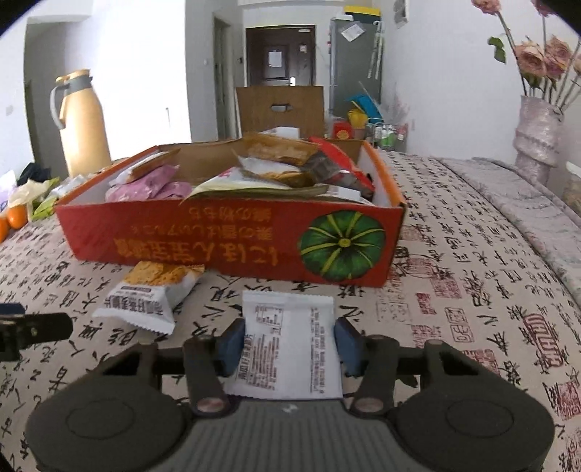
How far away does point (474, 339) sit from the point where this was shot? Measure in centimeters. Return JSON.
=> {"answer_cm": 15.5}
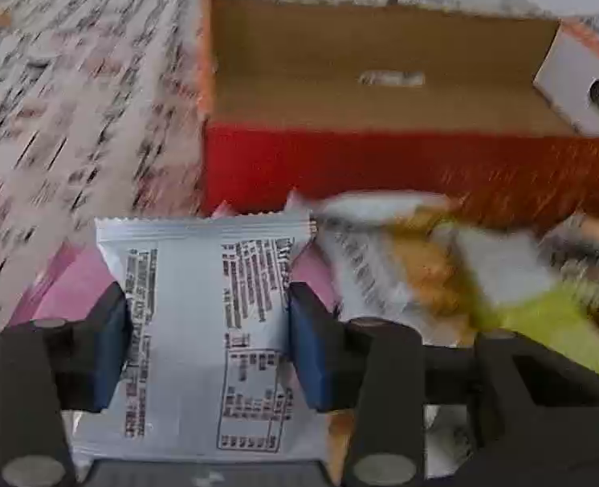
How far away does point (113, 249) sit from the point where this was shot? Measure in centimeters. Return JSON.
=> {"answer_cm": 13.4}
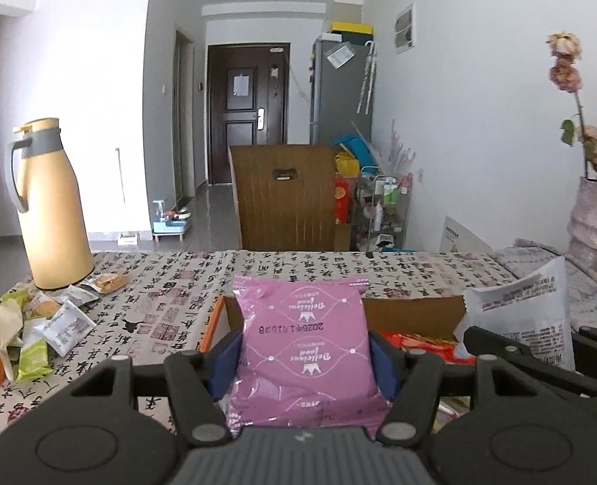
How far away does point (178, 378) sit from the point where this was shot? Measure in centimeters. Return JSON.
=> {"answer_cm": 8.1}
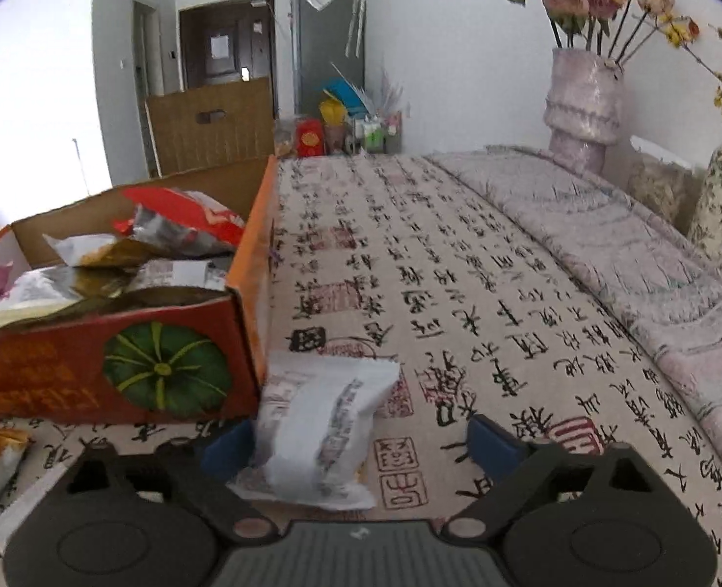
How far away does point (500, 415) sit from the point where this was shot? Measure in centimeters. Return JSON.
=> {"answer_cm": 16.0}
